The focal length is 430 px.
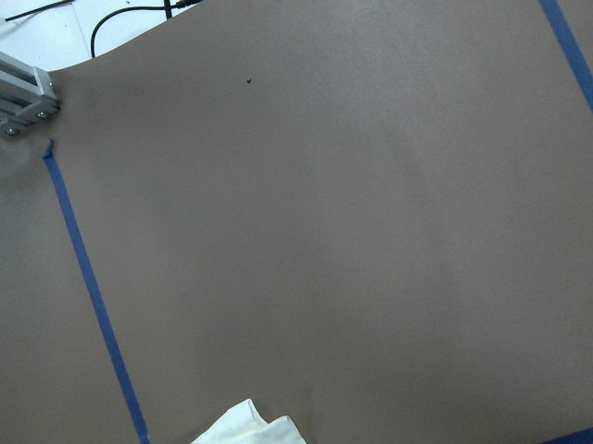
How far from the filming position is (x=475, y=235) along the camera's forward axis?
0.977 feet

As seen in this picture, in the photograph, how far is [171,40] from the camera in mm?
352

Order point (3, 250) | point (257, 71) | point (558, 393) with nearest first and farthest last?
point (558, 393), point (257, 71), point (3, 250)

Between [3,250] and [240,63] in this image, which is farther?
[3,250]

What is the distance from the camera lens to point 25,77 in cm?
33.7

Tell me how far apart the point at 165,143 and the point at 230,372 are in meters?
0.19

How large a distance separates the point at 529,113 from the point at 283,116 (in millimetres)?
174

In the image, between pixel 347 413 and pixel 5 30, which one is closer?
pixel 347 413

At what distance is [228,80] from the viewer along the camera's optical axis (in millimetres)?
340

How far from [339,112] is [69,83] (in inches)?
9.28

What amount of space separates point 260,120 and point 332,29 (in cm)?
8.8

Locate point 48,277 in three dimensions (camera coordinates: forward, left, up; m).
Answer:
(0.364, 0.212, -0.049)

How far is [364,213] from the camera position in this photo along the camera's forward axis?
12.37 inches

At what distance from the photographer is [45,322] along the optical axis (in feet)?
1.19

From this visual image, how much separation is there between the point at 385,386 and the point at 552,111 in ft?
0.73

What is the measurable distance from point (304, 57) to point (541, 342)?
26.4 cm

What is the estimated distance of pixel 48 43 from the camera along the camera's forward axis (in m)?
0.49

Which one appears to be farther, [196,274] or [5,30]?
[5,30]

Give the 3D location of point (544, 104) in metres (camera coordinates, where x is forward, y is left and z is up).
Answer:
(0.293, -0.169, 0.079)

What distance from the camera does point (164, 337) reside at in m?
0.34

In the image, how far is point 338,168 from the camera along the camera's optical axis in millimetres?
319

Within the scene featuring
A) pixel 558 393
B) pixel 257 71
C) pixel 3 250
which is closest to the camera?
pixel 558 393

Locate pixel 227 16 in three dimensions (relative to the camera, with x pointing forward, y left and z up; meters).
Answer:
(0.343, 0.056, 0.164)
